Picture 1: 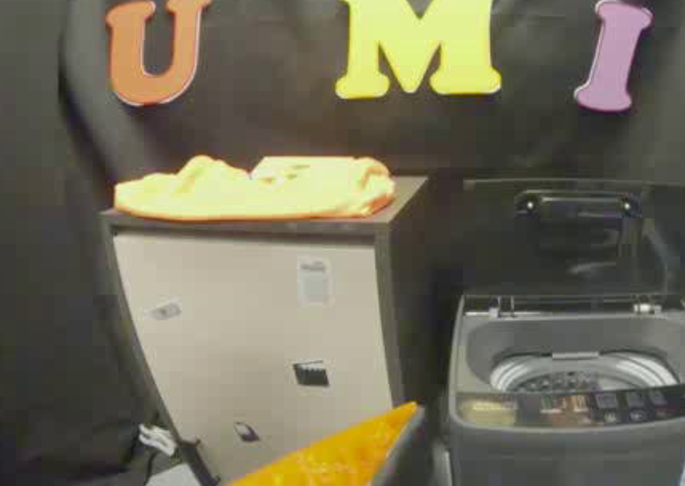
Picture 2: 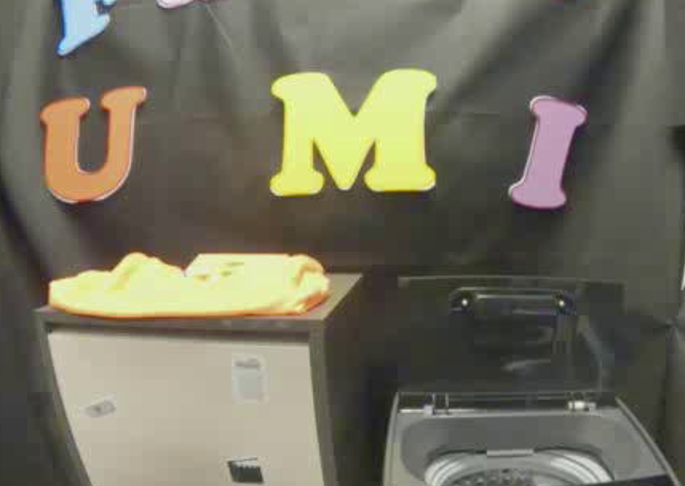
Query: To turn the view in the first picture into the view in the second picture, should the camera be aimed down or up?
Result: up
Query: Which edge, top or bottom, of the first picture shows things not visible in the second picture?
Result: bottom
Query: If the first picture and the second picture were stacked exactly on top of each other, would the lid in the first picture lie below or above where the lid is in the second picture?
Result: above
